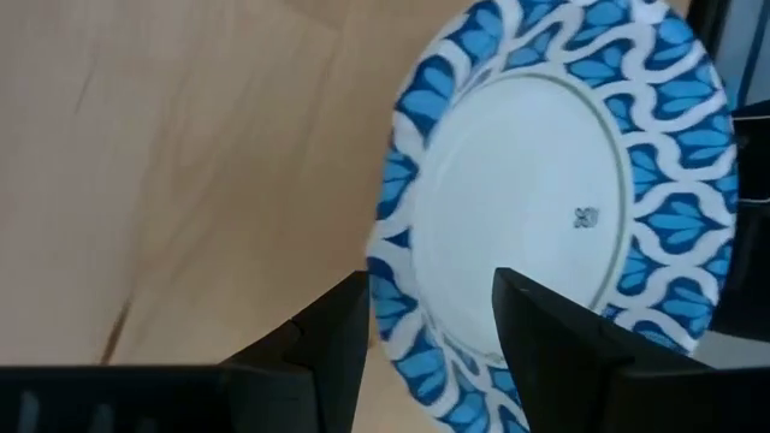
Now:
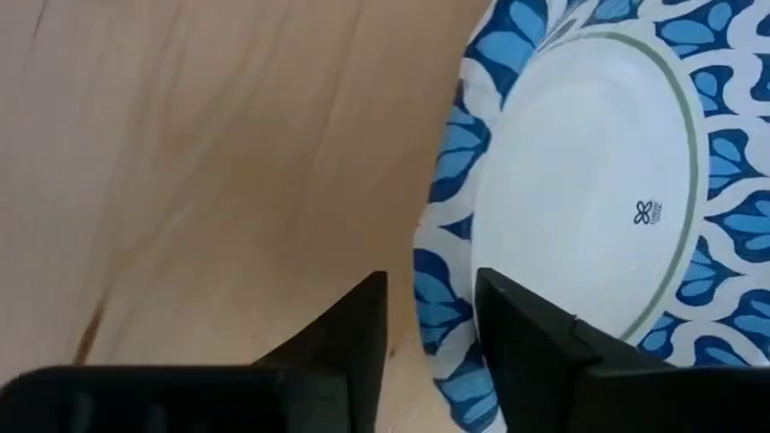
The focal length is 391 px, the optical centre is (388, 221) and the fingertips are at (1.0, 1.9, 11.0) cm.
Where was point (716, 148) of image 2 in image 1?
[635, 160]
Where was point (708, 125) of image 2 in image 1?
[625, 141]
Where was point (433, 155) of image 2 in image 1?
[379, 182]
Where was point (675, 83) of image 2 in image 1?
[593, 108]
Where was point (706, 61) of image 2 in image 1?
[613, 90]
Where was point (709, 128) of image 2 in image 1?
[626, 143]
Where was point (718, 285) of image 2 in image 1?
[649, 276]
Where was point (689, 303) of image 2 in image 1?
[627, 294]
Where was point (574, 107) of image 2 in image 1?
[507, 133]
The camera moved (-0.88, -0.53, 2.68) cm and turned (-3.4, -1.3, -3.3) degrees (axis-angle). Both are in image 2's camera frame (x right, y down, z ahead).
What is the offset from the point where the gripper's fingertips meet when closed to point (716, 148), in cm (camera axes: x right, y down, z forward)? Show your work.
In image 1: (635, 160)
Lens distortion: small
With the camera's turn undone = (635, 160) rotated by (3.4, 1.3, 3.3) degrees = (654, 150)
Disparity in x = 654 - 716 = -62 px
Pixels from centre = 654 - 388 = 266 px
Depth = (focal length * move right - pixels from centre * move ahead) / disparity = (391 * (-0.88) - 266 * 2.68) / (-62) = (-344.08 - 712.88) / (-62) = -1056.96 / (-62) = 17.0 cm
Right of the camera: about 14.5 cm
Down from the camera: about -3.2 cm
From the fingertips = (right, down, depth) - fingertips = (14.5, -3.2, 17.0) - (1.0, 1.9, 11.0) = (13.5, -5.1, 6.0) cm
Between the fingers? no
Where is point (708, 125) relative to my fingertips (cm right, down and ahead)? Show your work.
In image 1: (625, 141)
Lens distortion: small
With the camera's turn undone = (625, 141) rotated by (3.4, 1.3, 3.3) degrees = (646, 130)
Disparity in x = 646 - 708 = -62 px
Pixels from centre = 646 - 388 = 258 px
Depth = (focal length * move right - pixels from centre * move ahead) / disparity = (391 * (-0.88) - 258 * 2.68) / (-62) = (-344.08 - 691.44) / (-62) = -1035.52 / (-62) = 16.7 cm
Right of the camera: about 13.8 cm
Down from the camera: about -4.2 cm
From the fingertips = (right, down, depth) - fingertips = (13.8, -4.2, 16.7) - (1.0, 1.9, 11.0) = (12.8, -6.1, 5.7) cm
Between the fingers? no
